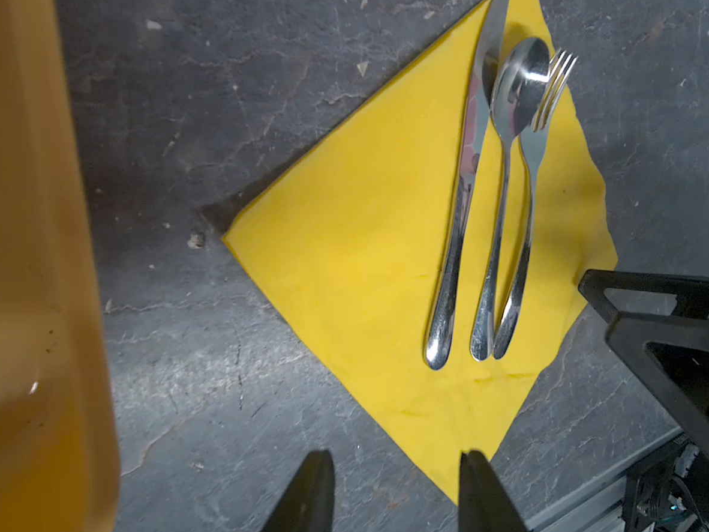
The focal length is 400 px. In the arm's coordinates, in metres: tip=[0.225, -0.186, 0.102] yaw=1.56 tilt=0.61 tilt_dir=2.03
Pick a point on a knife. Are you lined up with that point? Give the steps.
Knife: pixel (471, 165)
Going straight down, the gripper lands at: (273, 333)
Offset right in the picture ≈ 0.105 m
Offset up in the picture ≈ 0.064 m
Picture right, in the arm's axes = (cos(yaw), sin(yaw)) = (cos(1.56), sin(1.56)) = (0.011, 1.000)
Picture up, in the arm's axes = (-sin(yaw), cos(yaw)) = (-1.000, 0.011)
Move = offset right × picture right + offset up × picture up = 0.105 × (0.011, 1.000) + 0.064 × (-1.000, 0.011) = (-0.063, 0.106) m
New position = tip + move = (0.225, -0.186) + (-0.063, 0.106) = (0.162, -0.080) m
Length of the move = √((-0.063)² + 0.106²) = 0.123 m
Lined up (within 0.02 m)? 0.123 ≥ 0.02, so no
